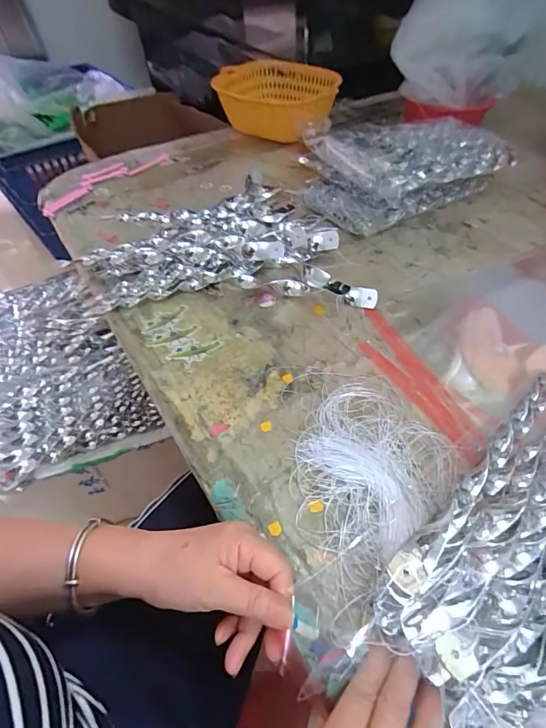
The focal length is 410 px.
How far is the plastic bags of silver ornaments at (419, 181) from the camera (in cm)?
66.9
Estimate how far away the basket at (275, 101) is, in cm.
84.2
